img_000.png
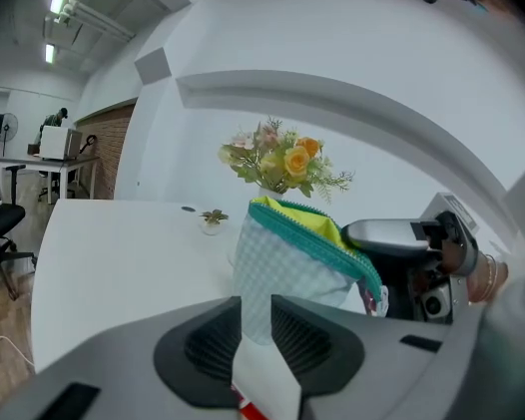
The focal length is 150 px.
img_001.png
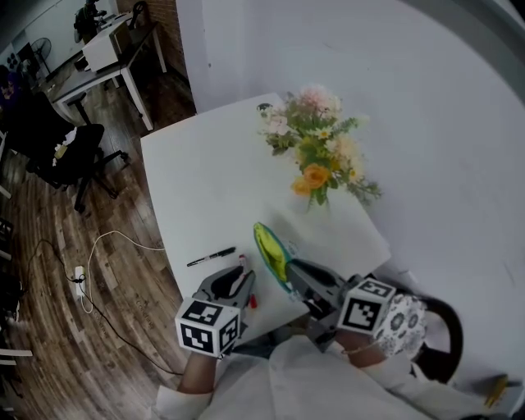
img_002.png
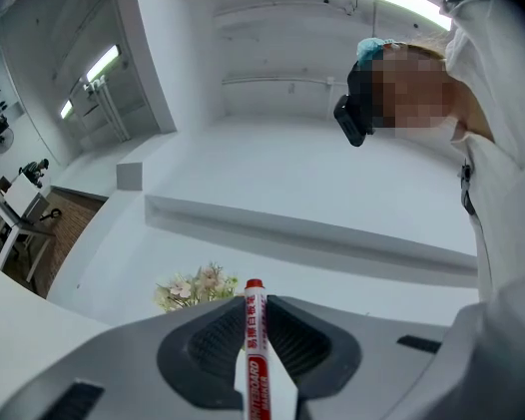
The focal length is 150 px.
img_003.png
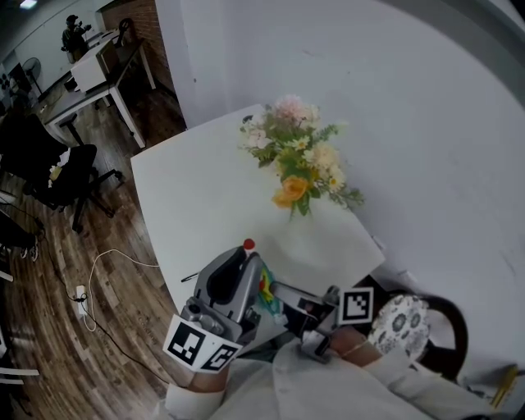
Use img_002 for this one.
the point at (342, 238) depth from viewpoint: 68.0 centimetres.
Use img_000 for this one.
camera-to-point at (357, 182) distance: 59.9 centimetres.
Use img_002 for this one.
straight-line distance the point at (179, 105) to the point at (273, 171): 112.7 centimetres.
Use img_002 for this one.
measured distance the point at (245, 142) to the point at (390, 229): 120.0 centimetres.
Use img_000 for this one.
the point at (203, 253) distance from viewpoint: 35.6 centimetres.
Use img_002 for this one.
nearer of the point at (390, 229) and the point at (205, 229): The point at (390, 229).
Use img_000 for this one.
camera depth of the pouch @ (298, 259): 11.7 centimetres.
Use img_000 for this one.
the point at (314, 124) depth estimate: 65.1 centimetres.
